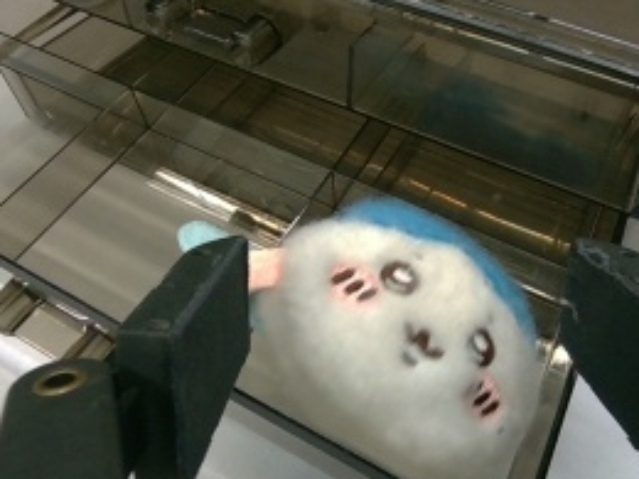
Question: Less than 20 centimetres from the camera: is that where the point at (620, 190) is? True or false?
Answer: true

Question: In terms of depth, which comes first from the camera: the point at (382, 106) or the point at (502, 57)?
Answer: the point at (502, 57)

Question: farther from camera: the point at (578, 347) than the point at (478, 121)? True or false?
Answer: false

